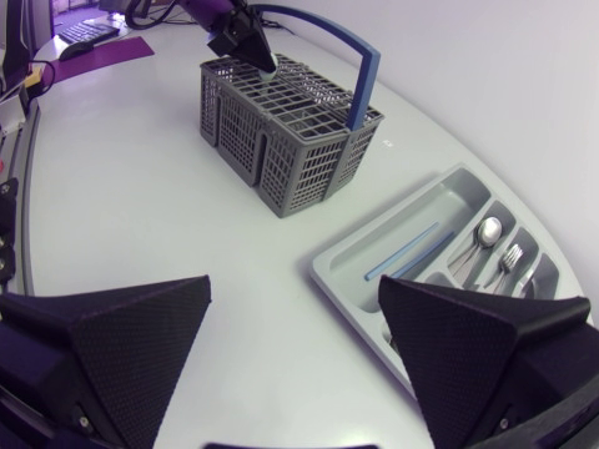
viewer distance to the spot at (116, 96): 18 inches
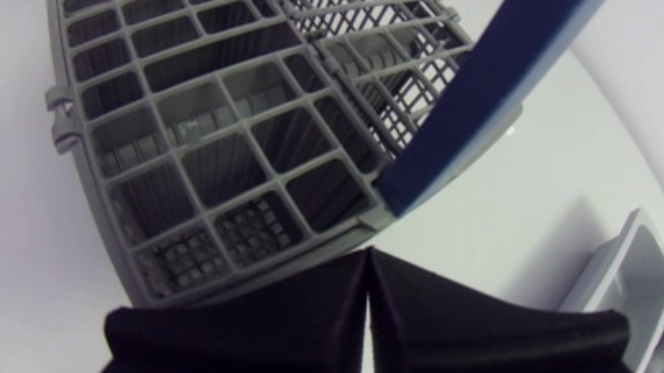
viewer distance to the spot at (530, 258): 10 inches
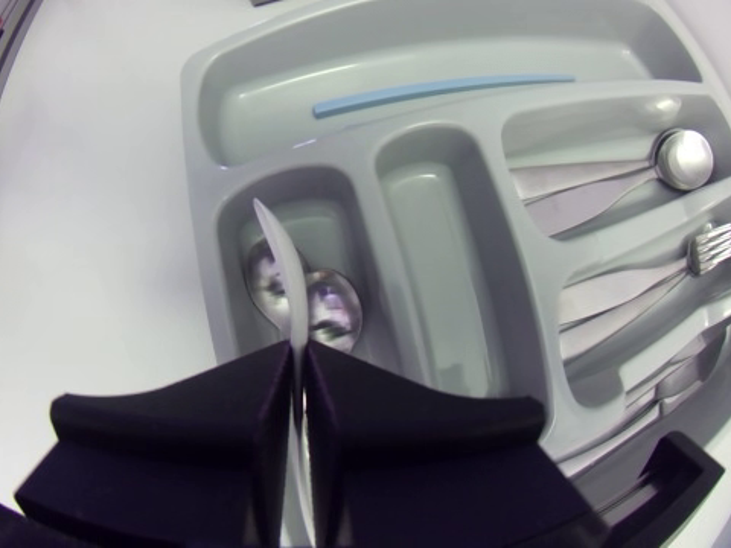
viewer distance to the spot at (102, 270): 6 inches
